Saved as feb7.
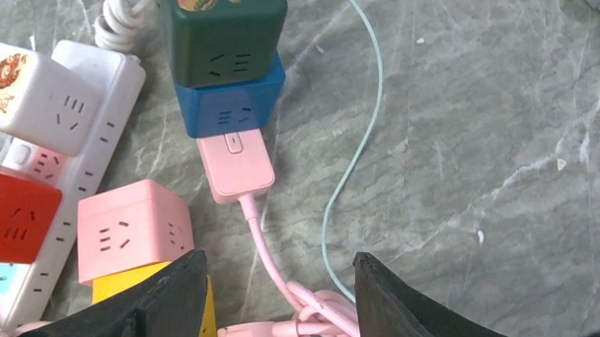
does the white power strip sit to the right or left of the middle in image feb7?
left
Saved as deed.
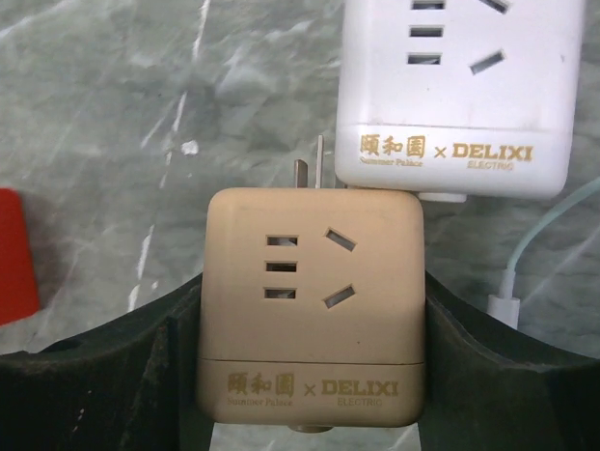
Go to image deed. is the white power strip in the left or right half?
right
